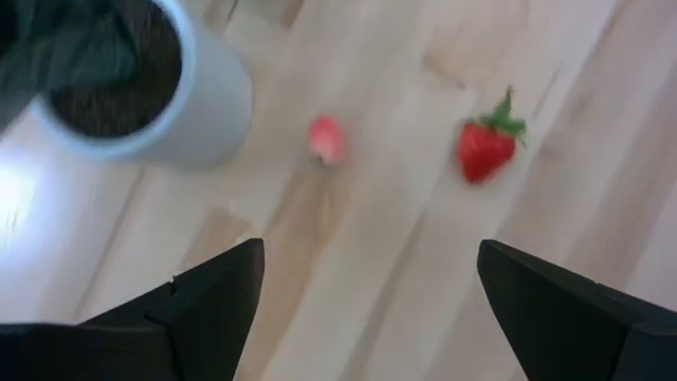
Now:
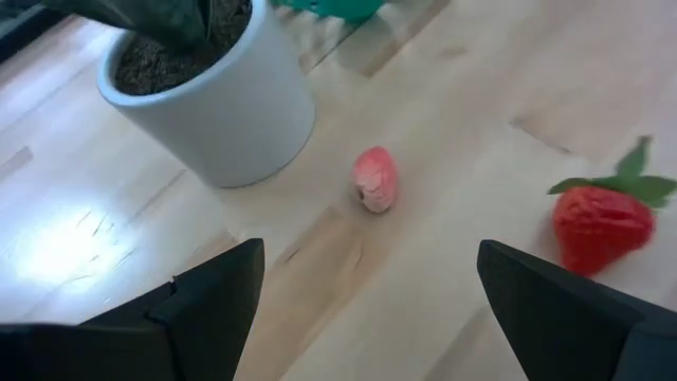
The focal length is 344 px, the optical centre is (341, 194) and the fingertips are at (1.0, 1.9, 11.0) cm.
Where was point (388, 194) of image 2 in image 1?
[341, 154]
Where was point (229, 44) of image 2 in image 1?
[167, 69]
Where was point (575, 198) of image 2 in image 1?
[469, 140]
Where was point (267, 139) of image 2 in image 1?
[223, 129]
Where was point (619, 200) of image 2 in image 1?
[494, 140]
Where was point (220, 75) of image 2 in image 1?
[180, 110]
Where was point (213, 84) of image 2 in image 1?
[176, 122]
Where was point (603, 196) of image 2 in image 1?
[485, 138]
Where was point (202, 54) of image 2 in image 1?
[146, 85]
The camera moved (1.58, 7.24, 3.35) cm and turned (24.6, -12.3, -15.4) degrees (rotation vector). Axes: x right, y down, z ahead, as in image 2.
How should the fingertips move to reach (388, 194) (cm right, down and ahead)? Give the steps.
In image 1: (341, 154)
Lens distortion: small
With the camera's turn undone = (341, 154) rotated by (-24.6, 12.3, 15.4) degrees = (408, 317)
Parallax in y = 317 - 194 = 123 px
Pixels from centre = 317 - 194 = 123 px
Depth = (focal length · move down - pixels from centre · move ahead) / parallax = (344 · 7.24 - 123 · 3.35) / 123 = (2490.56 - 412.05) / 123 = 2078.51 / 123 = 16.9 cm
Right of the camera = (x - centre x) · depth / focal length = (388 - 341) · 16.9 / 344 = 2.3 cm
Down from the camera = (y - centre y) · depth / focal length = (194 - 194) · 16.9 / 344 = 0.0 cm
From the fingertips = (right, down, depth) - fingertips = (2.3, 0.0, 16.9) - (1.0, 1.9, 11.0) = (1.3, -1.9, 5.9) cm
Between the fingers? no
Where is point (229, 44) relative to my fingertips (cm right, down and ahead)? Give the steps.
In image 1: (167, 69)
Lens distortion: small
With the camera's turn undone = (167, 69) rotated by (-24.6, 12.3, 15.4) degrees = (276, 197)
Parallax in y = 197 - 44 = 153 px
Pixels from centre = 197 - 194 = 3 px
Depth = (focal length · move down - pixels from centre · move ahead) / parallax = (344 · 7.24 - 3 · 3.35) / 153 = (2490.56 - 10.05) / 153 = 2480.51 / 153 = 16.2 cm
Right of the camera = (x - centre x) · depth / focal length = (229 - 341) · 16.2 / 344 = -5.3 cm
Down from the camera = (y - centre y) · depth / focal length = (44 - 194) · 16.2 / 344 = -7.1 cm
From the fingertips = (right, down, depth) - fingertips = (-5.3, -7.1, 16.2) - (1.0, 1.9, 11.0) = (-6.3, -9.0, 5.2) cm
Between the fingers? no
